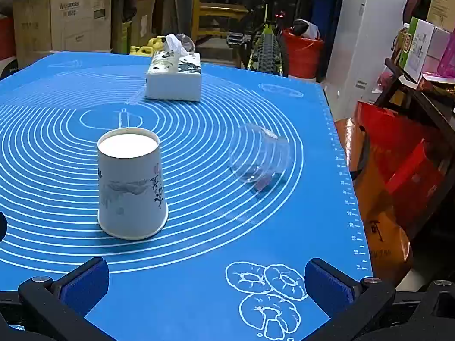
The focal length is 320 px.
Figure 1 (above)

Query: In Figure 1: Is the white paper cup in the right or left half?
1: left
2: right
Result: 1
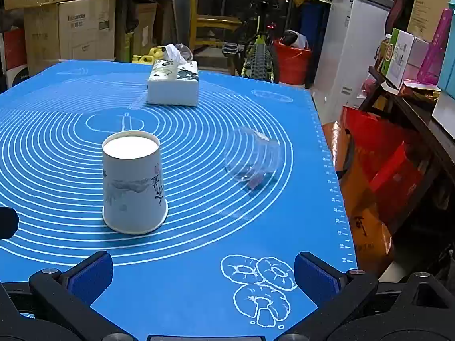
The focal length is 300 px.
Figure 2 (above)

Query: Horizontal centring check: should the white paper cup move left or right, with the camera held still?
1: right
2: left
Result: 1
